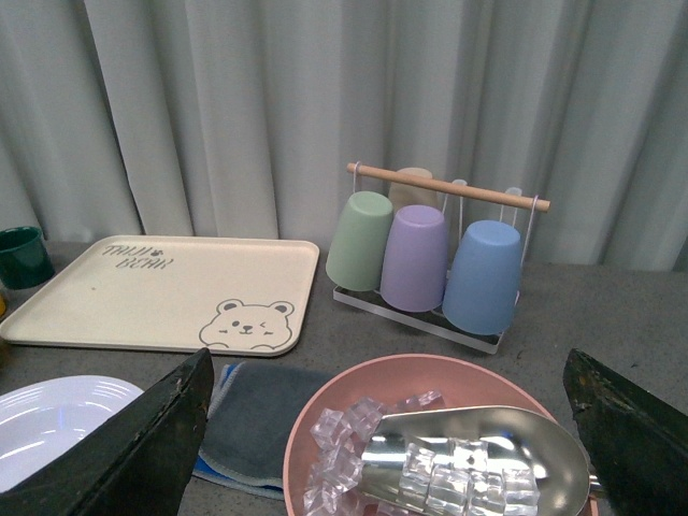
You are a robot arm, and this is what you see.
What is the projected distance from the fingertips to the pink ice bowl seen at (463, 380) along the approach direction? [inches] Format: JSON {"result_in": 7.4}
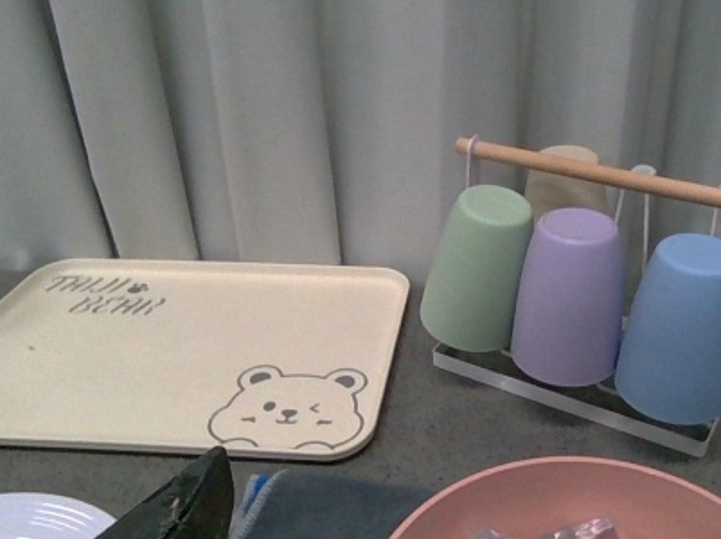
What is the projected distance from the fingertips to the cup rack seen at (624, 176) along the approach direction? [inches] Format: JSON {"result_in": 15.9}
